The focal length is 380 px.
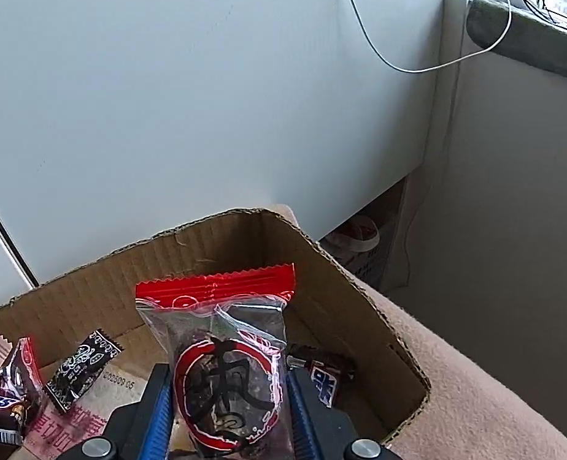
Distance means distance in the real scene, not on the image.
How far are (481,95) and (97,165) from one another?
21.56 inches

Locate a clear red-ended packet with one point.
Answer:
(230, 402)

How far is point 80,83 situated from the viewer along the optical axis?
196 millimetres

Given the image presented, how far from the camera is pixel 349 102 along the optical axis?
414mm

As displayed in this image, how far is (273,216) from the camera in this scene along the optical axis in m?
0.239

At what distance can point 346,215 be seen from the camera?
0.539 meters

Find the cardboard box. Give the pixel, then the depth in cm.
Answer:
(353, 286), 19.3 cm

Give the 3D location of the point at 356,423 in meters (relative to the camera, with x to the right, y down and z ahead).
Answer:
(0.044, 0.107, 0.191)

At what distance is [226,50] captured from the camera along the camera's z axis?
26.6cm

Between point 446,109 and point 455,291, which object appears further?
point 455,291

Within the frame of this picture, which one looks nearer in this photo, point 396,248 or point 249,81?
point 249,81

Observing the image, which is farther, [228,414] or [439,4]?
[439,4]

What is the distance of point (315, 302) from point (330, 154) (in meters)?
0.244

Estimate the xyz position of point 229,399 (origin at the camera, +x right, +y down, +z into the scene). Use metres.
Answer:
(-0.014, 0.047, 0.096)

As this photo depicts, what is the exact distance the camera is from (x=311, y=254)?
0.719ft

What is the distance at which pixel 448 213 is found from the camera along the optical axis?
665 millimetres

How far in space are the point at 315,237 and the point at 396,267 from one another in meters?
0.393

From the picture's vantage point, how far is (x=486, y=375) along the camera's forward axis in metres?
0.216

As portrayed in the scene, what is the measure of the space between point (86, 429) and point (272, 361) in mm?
115
